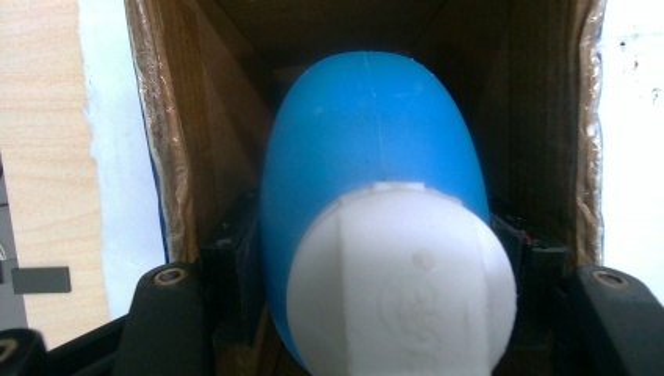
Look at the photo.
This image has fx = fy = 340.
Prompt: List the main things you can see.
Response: Blue bottle, white cap, cardboard box, black gripper fingers, wood-grain surface

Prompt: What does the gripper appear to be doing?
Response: Gripping a bottle in a cardboard box

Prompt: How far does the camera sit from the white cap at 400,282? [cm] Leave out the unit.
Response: 5.3

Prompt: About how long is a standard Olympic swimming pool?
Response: 50 metres

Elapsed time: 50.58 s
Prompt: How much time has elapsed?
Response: 50.58 s

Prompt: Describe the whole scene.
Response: Seen from above, a rounded blue bottle with a white cap sits between the black fingers of a gripper, inside or just above an open cardboard box. The box edges are covered with shiny clear tape. Around it are white surfaces and, on the left, a light wood-grain surface.

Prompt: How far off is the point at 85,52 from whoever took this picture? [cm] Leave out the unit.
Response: 24.0

